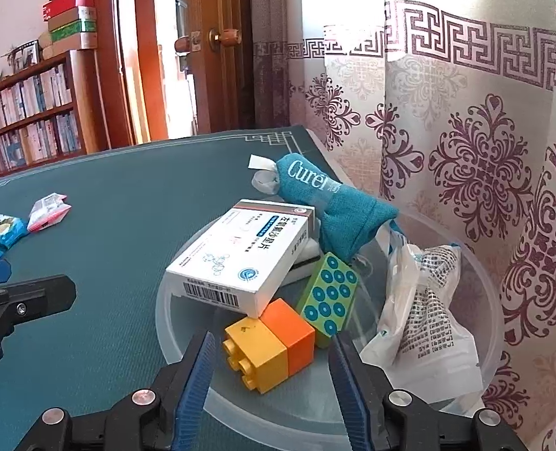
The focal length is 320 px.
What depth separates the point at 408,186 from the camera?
27.0 centimetres

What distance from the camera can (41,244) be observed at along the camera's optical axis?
300mm

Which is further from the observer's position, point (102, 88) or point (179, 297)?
point (102, 88)

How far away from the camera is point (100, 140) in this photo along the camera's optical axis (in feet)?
4.64

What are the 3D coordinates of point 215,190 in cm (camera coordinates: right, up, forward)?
(-7.6, 4.4, 38.1)

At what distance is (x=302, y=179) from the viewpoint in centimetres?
23.8

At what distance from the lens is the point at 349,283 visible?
0.680ft

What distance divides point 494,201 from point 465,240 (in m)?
0.06

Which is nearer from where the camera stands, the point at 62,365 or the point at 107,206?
the point at 62,365

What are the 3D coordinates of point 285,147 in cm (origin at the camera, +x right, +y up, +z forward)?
(1.2, 12.9, 50.8)

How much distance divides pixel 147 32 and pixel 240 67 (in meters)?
1.80

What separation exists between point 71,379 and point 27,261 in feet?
0.63

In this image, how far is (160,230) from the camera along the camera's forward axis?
1.018ft

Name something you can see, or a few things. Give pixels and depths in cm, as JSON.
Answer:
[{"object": "curtain", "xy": [524, 165], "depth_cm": 19.9}]

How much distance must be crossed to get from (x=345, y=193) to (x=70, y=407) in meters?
0.24

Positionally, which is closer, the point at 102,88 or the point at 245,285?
the point at 245,285

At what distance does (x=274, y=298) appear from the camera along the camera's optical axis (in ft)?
0.73

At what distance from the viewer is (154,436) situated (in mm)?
58
